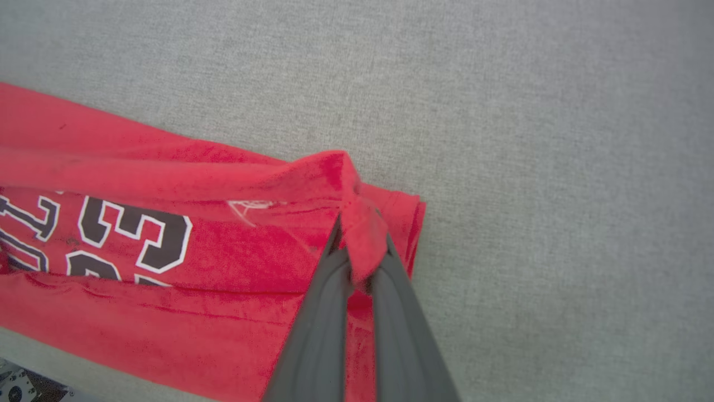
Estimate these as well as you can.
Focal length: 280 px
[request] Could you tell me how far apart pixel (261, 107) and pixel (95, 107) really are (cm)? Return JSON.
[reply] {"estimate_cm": 12.8}
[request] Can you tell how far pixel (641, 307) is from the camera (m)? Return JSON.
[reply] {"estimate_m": 0.152}
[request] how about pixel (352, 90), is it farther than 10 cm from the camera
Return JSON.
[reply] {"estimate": true}
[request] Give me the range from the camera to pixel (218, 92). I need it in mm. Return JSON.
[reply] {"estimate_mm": 186}
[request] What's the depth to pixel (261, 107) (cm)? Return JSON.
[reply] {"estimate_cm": 18.2}
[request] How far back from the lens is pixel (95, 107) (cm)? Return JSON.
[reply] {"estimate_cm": 19.1}
